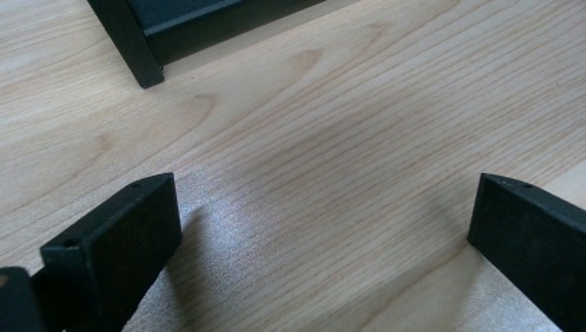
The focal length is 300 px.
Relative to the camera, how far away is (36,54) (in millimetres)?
117

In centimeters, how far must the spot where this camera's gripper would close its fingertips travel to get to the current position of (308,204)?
2.0

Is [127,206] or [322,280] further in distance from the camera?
[322,280]

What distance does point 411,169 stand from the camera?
0.10 m

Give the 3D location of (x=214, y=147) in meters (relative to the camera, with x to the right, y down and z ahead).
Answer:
(-0.026, -0.006, 0.102)

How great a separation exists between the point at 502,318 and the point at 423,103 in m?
0.07

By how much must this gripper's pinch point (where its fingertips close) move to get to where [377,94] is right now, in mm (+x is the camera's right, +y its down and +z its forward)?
(22, -34, 1)

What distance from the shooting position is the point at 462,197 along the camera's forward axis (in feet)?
0.32

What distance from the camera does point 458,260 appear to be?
0.288 feet

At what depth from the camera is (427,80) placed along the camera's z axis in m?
0.12

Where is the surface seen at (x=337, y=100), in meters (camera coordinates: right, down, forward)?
(0.017, -0.024, 0.112)

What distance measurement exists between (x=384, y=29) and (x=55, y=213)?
0.14 meters

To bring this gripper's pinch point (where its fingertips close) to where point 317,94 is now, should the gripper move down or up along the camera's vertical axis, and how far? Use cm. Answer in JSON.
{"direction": "up", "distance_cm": 3.3}

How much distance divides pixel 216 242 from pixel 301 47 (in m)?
0.08

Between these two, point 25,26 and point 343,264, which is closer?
point 343,264

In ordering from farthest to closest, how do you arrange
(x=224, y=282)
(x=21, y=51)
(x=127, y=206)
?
(x=21, y=51)
(x=224, y=282)
(x=127, y=206)

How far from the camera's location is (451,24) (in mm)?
132

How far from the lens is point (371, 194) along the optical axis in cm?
9.6

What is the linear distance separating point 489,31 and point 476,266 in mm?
104

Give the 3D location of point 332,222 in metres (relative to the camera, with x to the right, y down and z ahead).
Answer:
(0.012, 0.017, 0.092)

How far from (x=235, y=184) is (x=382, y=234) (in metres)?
0.05

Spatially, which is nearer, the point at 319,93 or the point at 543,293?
the point at 543,293

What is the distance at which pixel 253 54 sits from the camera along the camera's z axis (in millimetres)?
121

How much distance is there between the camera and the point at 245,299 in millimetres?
82

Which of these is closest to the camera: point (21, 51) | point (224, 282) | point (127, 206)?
point (127, 206)

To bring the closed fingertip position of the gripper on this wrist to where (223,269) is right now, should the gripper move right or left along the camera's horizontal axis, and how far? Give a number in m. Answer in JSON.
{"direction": "left", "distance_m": 0.030}

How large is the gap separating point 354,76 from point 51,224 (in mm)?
113
